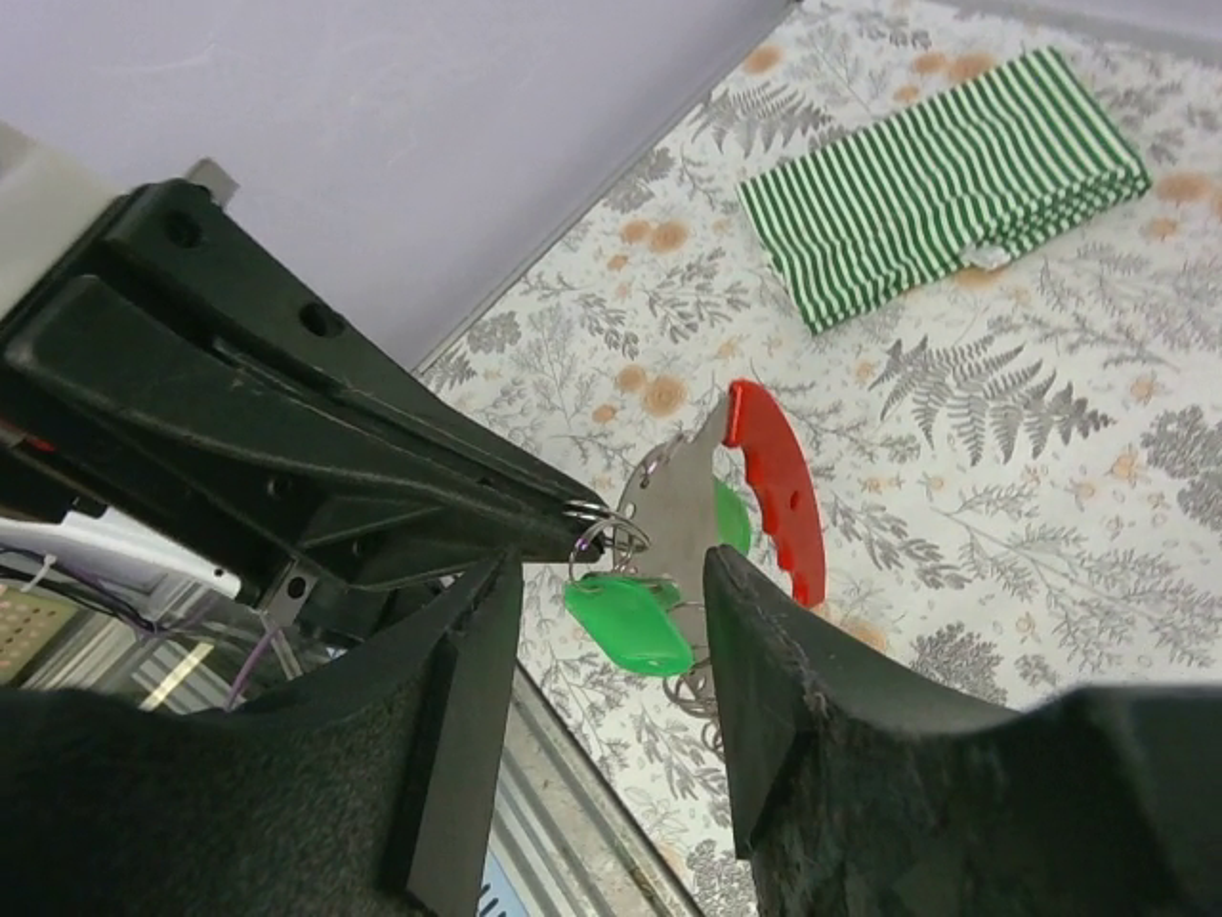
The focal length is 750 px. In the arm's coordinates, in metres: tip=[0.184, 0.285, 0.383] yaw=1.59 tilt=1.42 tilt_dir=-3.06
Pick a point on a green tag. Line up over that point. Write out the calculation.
Green tag: pixel (621, 612)
Where the gripper would land: (679, 616)
Gap right in the picture ≈ -0.012 m
Gap up in the picture ≈ 0.001 m
Picture right, in the arm's axes = (cos(yaw), sin(yaw)) = (cos(1.59), sin(1.59)) = (-0.019, 1.000)
Picture up, in the arm's axes = (-sin(yaw), cos(yaw)) = (-1.000, -0.019)
Move = gap right * picture right + gap up * picture up = -0.012 * (-0.019, 1.000) + 0.001 * (-1.000, -0.019) = (-0.001, -0.012) m
New position = tip + move = (0.184, 0.285) + (-0.001, -0.012) = (0.183, 0.273) m
Length of the move = sqrt((-0.001)^2 + (-0.012)^2) = 0.012 m
Lined up to begin with (within 0.02 m)? 0.012 < 0.02, so yes
